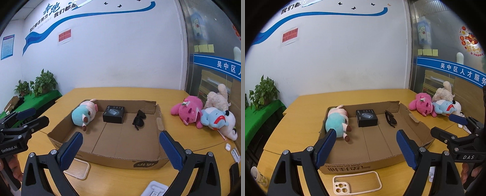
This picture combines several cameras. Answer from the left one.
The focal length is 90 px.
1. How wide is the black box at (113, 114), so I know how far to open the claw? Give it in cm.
10.8 cm
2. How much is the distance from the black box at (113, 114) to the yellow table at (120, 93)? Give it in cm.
38.6 cm
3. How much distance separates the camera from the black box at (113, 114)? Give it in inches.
18.0 in
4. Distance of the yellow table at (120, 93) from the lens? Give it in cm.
81.4 cm
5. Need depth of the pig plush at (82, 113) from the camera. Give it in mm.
402 mm
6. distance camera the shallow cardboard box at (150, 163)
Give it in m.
0.205 m
